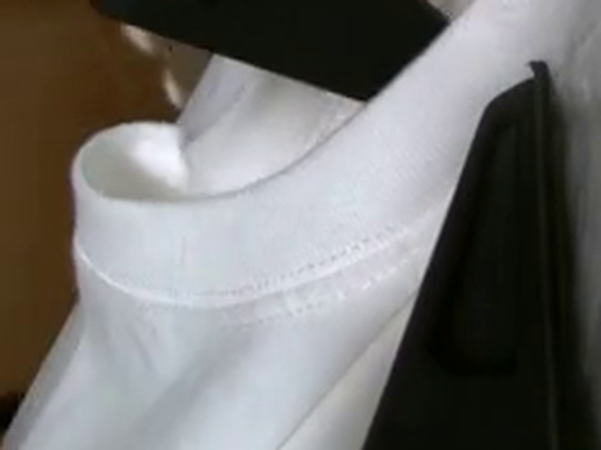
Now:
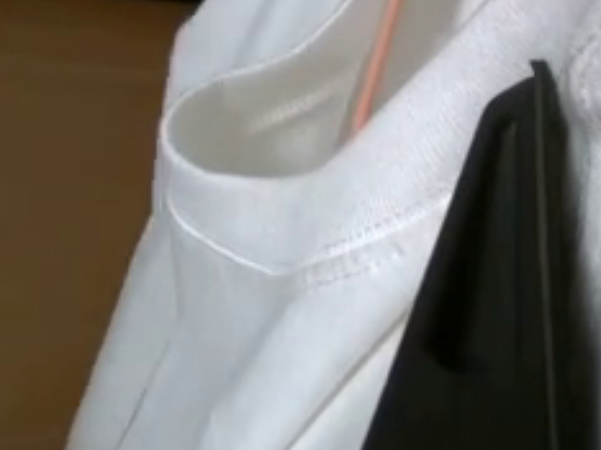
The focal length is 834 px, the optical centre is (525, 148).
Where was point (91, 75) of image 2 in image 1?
out of view
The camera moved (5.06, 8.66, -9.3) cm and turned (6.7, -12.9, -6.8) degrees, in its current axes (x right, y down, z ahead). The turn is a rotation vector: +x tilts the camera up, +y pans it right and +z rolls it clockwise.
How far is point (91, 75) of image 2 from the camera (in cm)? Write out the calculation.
In image 1: out of view, so can't triangulate
Depth by eye ≈ 169.1 cm
